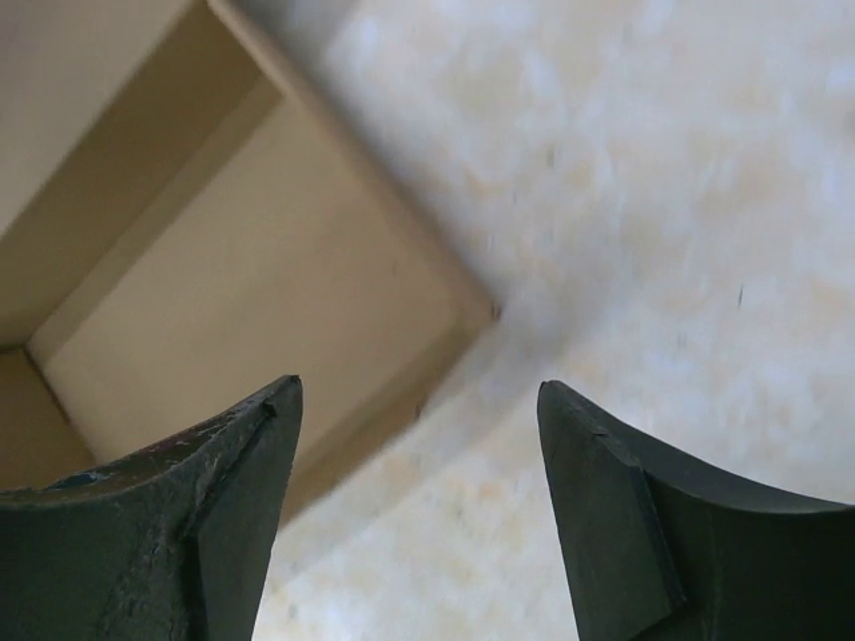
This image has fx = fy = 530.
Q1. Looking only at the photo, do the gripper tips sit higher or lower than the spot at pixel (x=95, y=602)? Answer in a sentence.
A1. In the photo, the gripper tips appear higher than the spot at pixel (x=95, y=602).

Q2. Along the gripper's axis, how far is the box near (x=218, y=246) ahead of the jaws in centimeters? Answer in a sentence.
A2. Depth-wise, along the approach, the box near (x=218, y=246) lies in front of the fingers by 14cm.

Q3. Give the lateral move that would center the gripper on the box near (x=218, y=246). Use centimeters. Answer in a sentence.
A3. The side offset from the fingertips to the box near (x=218, y=246) works out to 11cm left.

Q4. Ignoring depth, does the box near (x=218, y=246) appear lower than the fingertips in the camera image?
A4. No.

